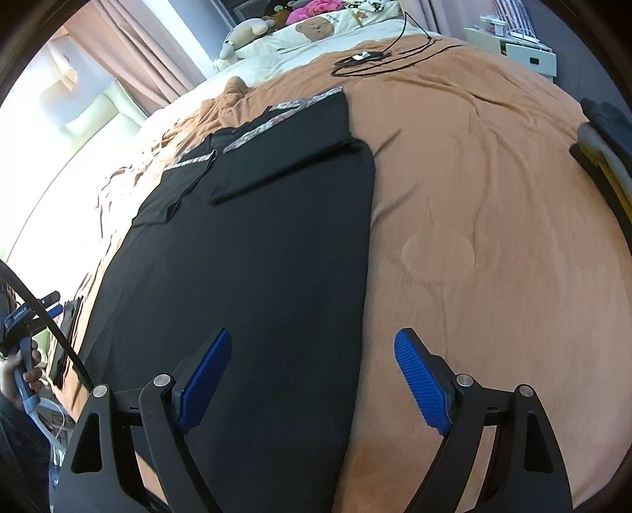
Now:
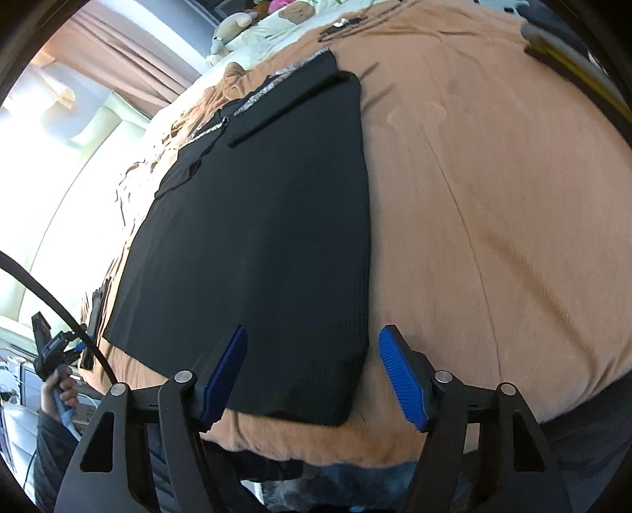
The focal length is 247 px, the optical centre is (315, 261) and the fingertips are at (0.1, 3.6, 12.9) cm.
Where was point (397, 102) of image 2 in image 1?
[414, 199]
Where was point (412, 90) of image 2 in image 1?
[432, 182]
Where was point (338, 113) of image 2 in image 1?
[343, 202]
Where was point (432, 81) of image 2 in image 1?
[461, 176]
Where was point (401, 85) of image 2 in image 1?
[422, 175]
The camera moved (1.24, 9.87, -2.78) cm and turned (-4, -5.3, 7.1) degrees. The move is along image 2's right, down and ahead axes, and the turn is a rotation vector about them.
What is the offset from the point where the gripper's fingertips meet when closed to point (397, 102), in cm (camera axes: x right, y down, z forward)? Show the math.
Match in image 1: (414, 199)
Lens distortion: too large to triangulate
Depth by eye: about 19.7 cm
Right of the camera: about 8.2 cm
Down from the camera: about -15.8 cm
Offset = (right, down, depth) - fingertips = (8.2, -15.8, 19.7) - (0.1, 3.6, 12.9) = (8.1, -19.4, 6.8) cm
Would closing now pinch that exact spot? no
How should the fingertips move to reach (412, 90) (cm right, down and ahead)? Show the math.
Match in image 1: (432, 182)
Lens distortion: too large to triangulate
Depth by eye: about 19.5 cm
Right of the camera: about 10.0 cm
Down from the camera: about -17.6 cm
Offset = (right, down, depth) - fingertips = (10.0, -17.6, 19.5) - (0.1, 3.6, 12.9) = (9.9, -21.2, 6.6) cm
Would closing now pinch that exact spot? no
